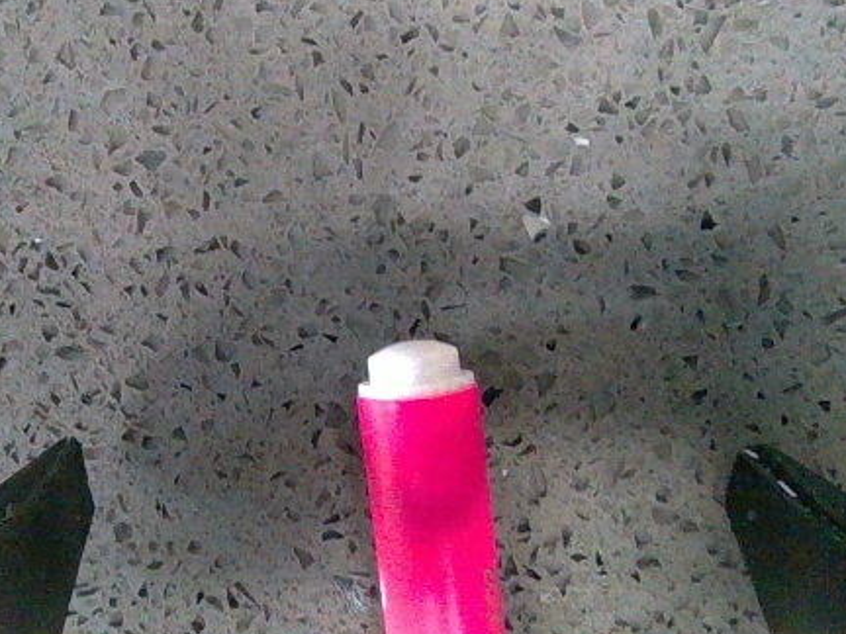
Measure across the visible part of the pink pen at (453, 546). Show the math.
Physical span: about 1.5 cm
Endpoints: (377, 555), (496, 541)
Span in the image = sqrt((496 - 377)^2 + (555 - 541)^2) = 120 px
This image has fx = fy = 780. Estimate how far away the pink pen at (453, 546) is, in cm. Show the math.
Depth = focal length * physical span / span in the image = 780 * 1.5 / 120 = 9.8 cm
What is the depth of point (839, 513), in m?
0.082
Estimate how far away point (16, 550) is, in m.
0.081
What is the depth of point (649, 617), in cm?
10.2
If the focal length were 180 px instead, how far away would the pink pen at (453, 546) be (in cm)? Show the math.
Depth = focal length * physical span / span in the image = 180 * 1.5 / 120 = 2.2 cm
